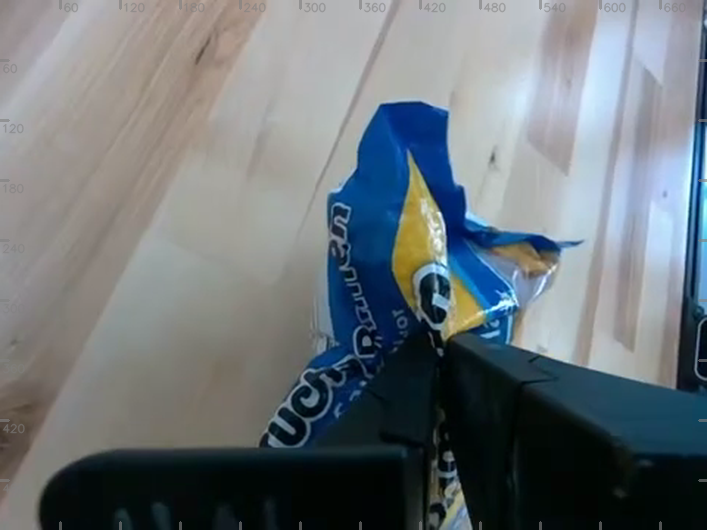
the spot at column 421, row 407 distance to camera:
2.7 inches
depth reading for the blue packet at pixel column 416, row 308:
3.7 inches
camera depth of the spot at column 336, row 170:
7.4 inches
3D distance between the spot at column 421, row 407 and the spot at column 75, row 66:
5.5 inches
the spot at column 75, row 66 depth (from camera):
5.6 inches
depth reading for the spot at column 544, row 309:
9.7 inches
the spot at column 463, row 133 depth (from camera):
9.2 inches
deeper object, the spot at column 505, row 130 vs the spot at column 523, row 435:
the spot at column 505, row 130
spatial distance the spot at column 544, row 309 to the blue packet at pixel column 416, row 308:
7.0 inches
